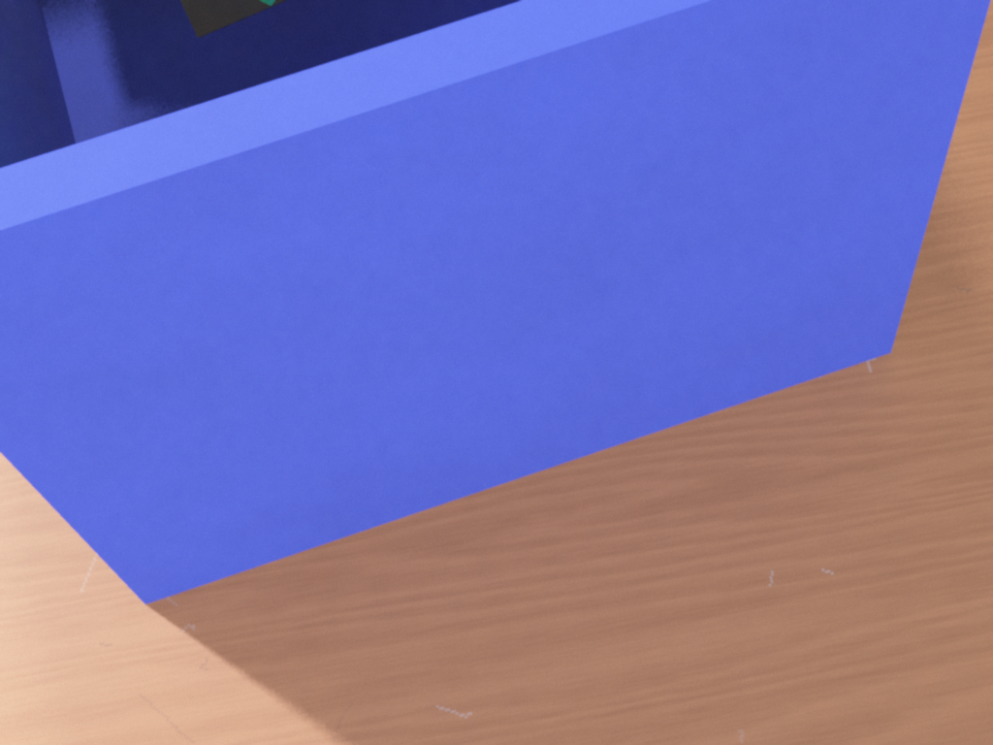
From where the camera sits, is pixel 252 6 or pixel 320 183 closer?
pixel 320 183

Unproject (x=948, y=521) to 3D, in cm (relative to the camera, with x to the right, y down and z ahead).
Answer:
(11.1, 3.6, 40.3)

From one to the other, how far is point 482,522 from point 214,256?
0.147 metres

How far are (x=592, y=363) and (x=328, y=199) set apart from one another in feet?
0.351

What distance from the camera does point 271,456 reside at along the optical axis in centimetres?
36.2

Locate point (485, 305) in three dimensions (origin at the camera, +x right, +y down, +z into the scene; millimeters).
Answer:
(-2, -14, 333)

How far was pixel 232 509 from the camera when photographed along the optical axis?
0.380 metres

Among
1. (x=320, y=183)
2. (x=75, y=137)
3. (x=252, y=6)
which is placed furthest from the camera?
(x=75, y=137)

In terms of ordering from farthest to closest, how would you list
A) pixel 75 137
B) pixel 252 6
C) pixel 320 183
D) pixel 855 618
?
pixel 75 137
pixel 855 618
pixel 252 6
pixel 320 183

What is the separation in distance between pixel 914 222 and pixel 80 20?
261mm

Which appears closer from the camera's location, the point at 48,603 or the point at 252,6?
the point at 252,6

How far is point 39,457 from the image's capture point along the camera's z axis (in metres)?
0.329

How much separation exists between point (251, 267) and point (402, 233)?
2.8cm

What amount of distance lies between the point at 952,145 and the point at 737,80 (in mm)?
177

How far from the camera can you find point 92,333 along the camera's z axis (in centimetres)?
29.6

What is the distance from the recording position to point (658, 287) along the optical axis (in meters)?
0.350

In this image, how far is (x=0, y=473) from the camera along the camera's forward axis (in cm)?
43.2

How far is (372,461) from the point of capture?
381mm

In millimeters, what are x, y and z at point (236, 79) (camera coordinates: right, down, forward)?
(-75, -85, 475)

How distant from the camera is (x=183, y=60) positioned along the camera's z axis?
48.0cm

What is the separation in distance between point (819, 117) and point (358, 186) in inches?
3.57

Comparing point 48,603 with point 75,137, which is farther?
point 75,137

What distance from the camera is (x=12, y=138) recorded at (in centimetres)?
37.8
